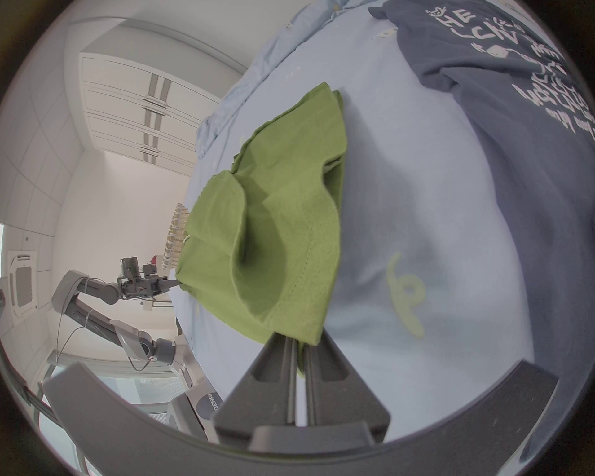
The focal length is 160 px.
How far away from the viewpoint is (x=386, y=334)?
0.267ft

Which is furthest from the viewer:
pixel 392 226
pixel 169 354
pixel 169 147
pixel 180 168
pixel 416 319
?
pixel 180 168

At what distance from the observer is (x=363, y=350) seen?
0.288 feet

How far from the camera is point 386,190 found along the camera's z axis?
3.94 inches

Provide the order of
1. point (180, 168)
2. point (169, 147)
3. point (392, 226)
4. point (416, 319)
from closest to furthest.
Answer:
1. point (416, 319)
2. point (392, 226)
3. point (169, 147)
4. point (180, 168)

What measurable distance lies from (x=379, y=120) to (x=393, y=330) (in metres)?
0.16

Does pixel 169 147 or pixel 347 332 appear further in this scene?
pixel 169 147

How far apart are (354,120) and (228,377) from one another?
37.8cm

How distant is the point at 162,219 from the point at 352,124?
10.462 feet

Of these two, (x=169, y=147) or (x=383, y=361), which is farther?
(x=169, y=147)

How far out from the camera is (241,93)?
0.50 meters

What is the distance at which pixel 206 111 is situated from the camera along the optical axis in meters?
1.03

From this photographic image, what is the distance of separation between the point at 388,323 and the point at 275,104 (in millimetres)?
385

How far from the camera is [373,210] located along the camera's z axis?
10.4 cm

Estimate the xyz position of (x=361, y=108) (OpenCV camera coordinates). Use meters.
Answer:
(0.063, -0.128, 0.126)

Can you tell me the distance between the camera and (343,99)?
144mm

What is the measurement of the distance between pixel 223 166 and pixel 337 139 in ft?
1.27

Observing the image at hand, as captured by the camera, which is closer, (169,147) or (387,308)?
(387,308)

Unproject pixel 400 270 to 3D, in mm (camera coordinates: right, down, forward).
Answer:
(61, 19, 85)

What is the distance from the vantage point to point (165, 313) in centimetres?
236.5

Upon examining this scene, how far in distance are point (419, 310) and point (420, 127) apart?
0.12 meters

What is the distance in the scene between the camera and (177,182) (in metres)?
2.06

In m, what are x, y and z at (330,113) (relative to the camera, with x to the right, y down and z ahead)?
(0.033, -0.127, 0.138)
